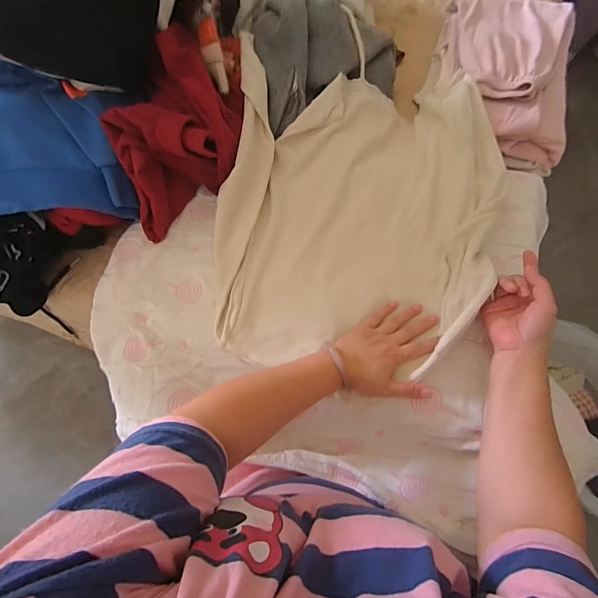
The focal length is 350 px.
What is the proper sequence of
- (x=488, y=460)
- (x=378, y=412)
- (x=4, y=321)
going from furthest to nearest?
(x=4, y=321), (x=378, y=412), (x=488, y=460)

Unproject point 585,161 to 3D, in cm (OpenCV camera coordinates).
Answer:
(91.7, -43.8, 112.2)

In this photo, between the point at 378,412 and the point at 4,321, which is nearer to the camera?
the point at 378,412

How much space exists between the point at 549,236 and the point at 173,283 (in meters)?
1.166

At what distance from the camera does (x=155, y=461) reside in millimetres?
265

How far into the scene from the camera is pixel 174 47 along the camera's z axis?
51.2 centimetres

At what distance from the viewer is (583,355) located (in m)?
0.704

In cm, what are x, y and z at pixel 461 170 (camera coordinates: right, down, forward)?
(25.9, -20.4, 56.2)

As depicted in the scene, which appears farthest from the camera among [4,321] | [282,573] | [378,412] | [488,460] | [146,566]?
[4,321]

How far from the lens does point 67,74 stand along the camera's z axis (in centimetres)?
51.3

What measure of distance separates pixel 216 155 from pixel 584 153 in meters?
1.228

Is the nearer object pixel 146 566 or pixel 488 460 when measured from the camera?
pixel 146 566

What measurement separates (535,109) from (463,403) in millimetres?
470

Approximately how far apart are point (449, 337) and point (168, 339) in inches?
15.53

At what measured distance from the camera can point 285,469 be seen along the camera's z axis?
481 millimetres

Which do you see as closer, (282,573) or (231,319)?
(282,573)

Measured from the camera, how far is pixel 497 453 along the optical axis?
0.380 m

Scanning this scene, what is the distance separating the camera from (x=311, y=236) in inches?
22.25

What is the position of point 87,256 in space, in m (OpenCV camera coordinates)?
(-0.339, -0.069, 0.574)

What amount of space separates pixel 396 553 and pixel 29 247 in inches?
22.62

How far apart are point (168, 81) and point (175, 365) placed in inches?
16.44

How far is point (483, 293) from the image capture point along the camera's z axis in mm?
450

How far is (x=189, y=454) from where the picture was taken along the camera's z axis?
0.283 meters
